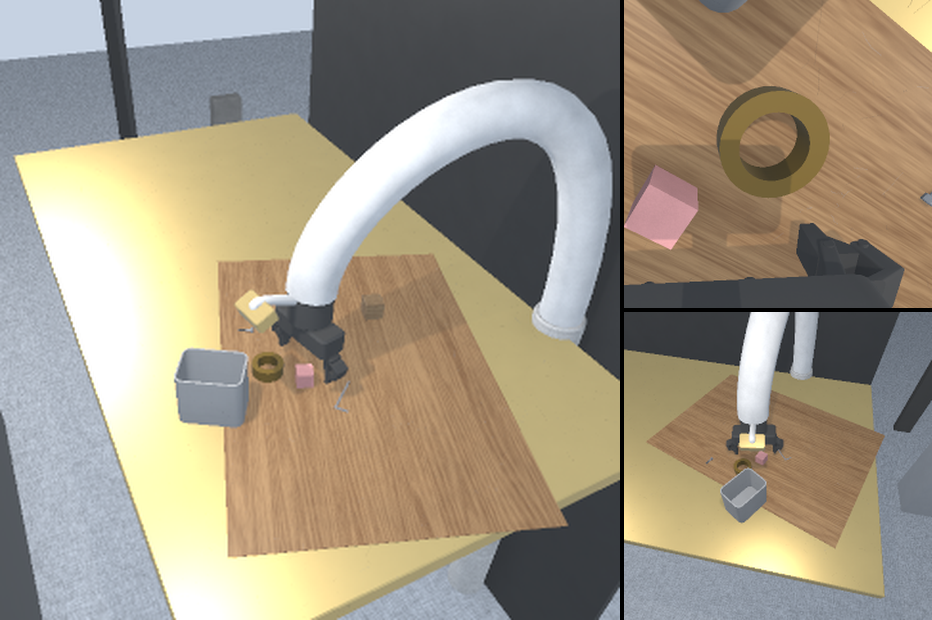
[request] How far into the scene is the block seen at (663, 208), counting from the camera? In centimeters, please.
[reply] 13.3 centimetres
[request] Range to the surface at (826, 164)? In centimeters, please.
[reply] 17.6 centimetres
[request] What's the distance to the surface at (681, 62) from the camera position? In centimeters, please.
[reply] 14.1 centimetres
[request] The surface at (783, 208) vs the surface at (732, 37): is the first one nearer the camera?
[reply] Nope
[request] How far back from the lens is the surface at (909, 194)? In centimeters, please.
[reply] 19.5 centimetres
